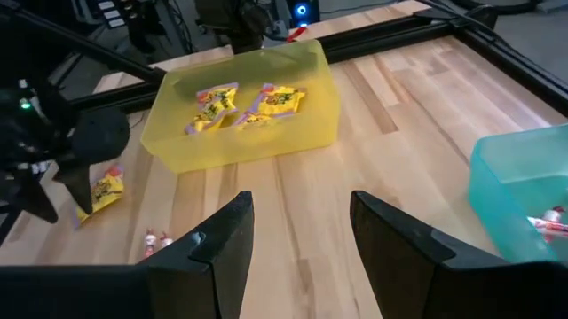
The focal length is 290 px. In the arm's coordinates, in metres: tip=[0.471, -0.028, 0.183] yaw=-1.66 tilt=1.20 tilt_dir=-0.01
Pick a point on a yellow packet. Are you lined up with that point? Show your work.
Yellow packet: pixel (277, 102)
Going straight down, the gripper lands: below the picture
Gap right in the picture ≈ -0.050 m
Gap up in the picture ≈ 0.319 m
Picture right, in the arm's axes = (cos(yaw), sin(yaw)) = (cos(-1.66), sin(-1.66)) = (-0.089, -0.996)
Picture up, in the arm's axes = (-sin(yaw), cos(yaw)) = (0.996, -0.089)
Move = gap right × picture right + gap up × picture up = -0.050 × (-0.089, -0.996) + 0.319 × (0.996, -0.089) = (0.322, 0.021) m
New position = tip + move = (0.471, -0.028) + (0.322, 0.021) = (0.793, -0.007) m
Length of the move = √(0.322² + 0.021²) = 0.323 m
Lined up (within 0.02 m)? 0.323 ≥ 0.02, so no
